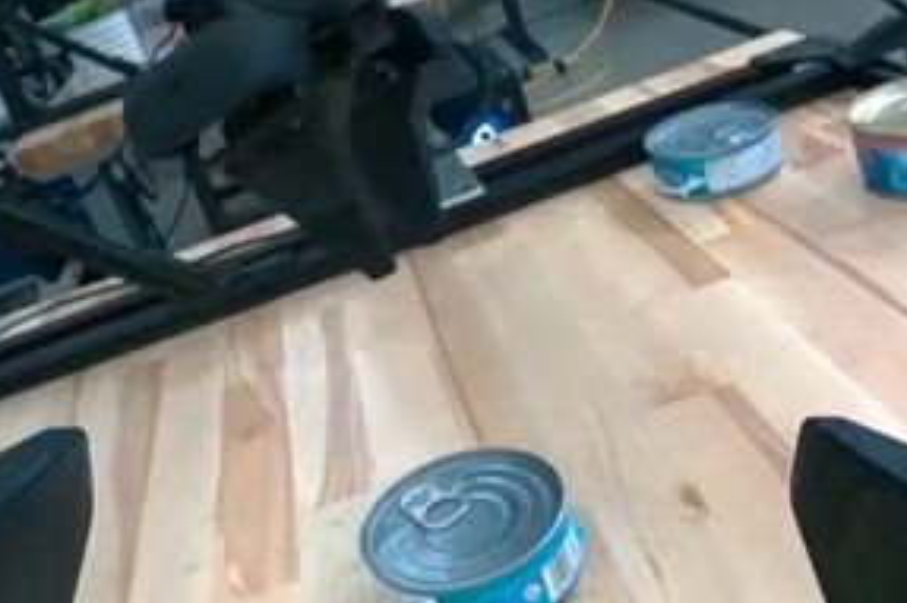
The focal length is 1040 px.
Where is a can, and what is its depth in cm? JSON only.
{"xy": [472, 531], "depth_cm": 40.7}
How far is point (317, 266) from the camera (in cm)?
76.7
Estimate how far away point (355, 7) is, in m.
0.39
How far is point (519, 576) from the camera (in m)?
0.38
